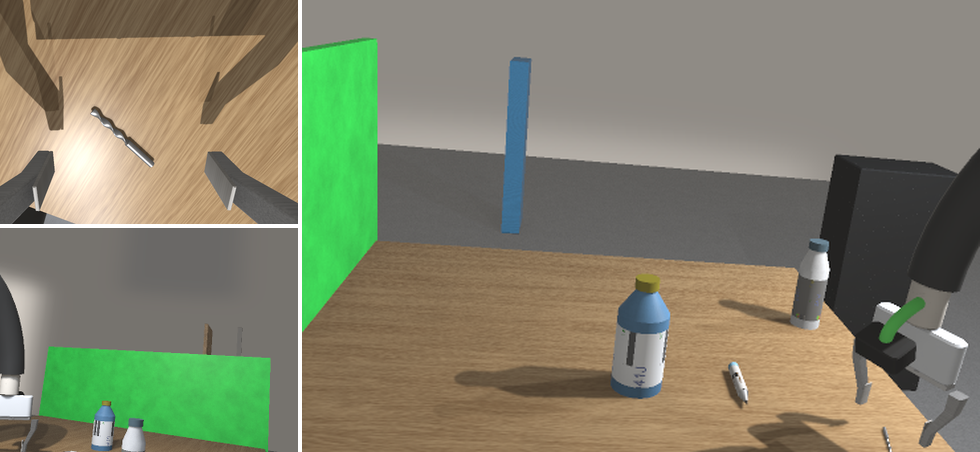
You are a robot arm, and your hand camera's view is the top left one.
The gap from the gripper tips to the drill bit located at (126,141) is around 0.02 meters.
